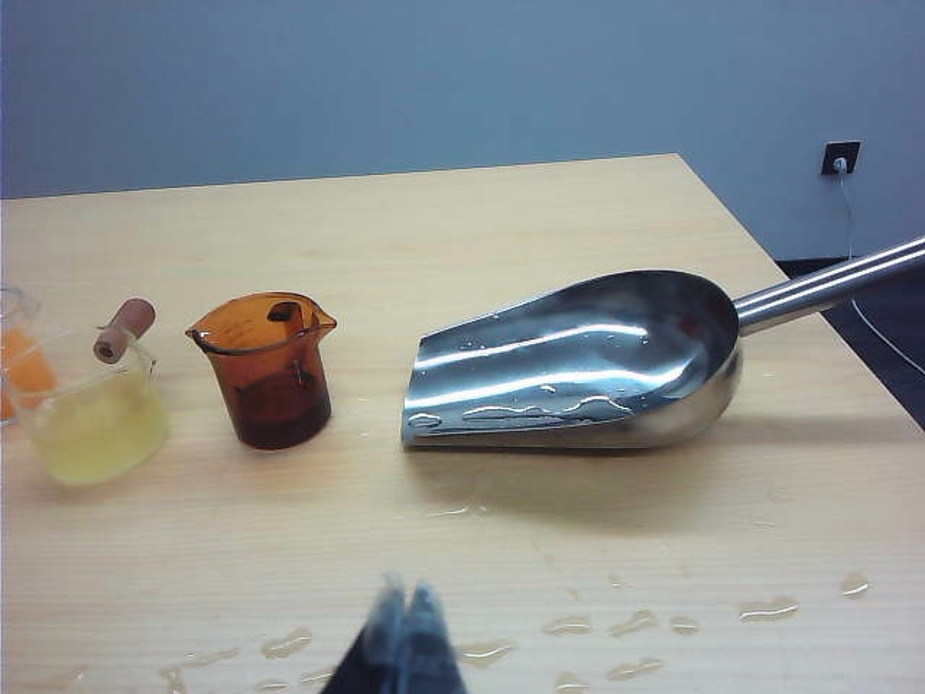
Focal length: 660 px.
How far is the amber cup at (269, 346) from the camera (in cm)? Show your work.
Real size ≈ 7.9 cm
Opposite edges: (244, 296), (314, 434)
Size in pixels = √((314 − 244)² + (434 − 296)²) = 155 px
Depth = focal length × real size / size in pixels = 660 × 7.9 / 155 = 33.6 cm
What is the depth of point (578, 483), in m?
0.297
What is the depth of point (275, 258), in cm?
52.5
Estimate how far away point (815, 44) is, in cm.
160.4
